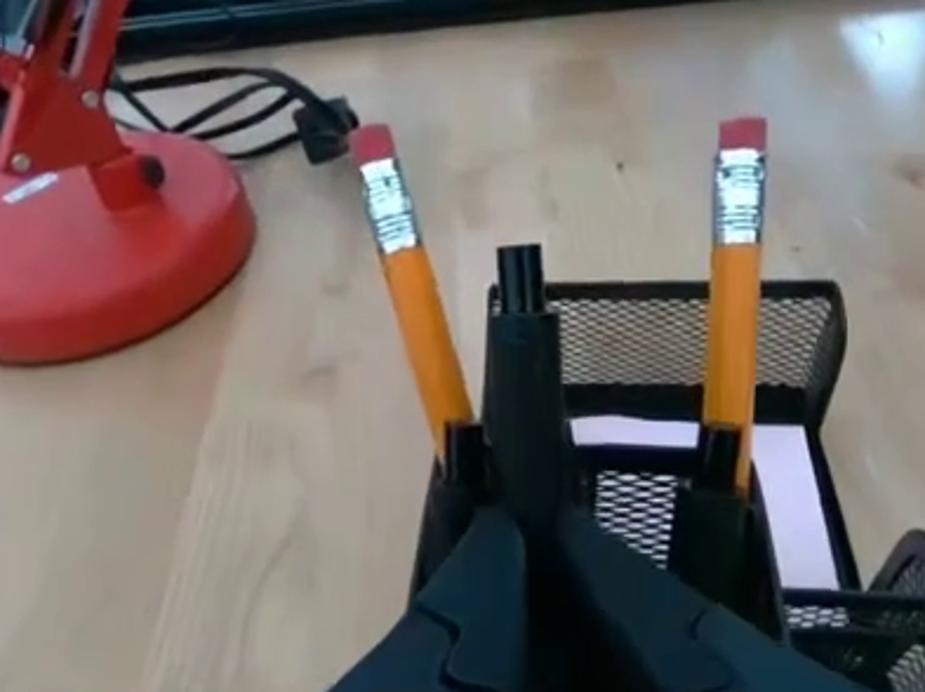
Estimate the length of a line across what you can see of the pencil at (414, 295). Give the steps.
Actual size ≈ 4.8 cm
Endpoints: (365, 125), (452, 423)
Size in pixels = sqrt((452 - 365)^2 + (423 - 125)^2) = 310 px
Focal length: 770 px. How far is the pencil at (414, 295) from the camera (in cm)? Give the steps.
Distance = focal length * actual size / size in pixels = 770 * 4.8 / 310 = 11.9 cm
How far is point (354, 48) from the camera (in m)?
0.479
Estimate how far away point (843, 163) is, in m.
0.348
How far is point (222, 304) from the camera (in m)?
0.318
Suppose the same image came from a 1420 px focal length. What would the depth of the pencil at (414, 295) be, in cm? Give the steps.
Distance = focal length * actual size / size in pixels = 1420 * 4.8 / 310 = 22.0 cm
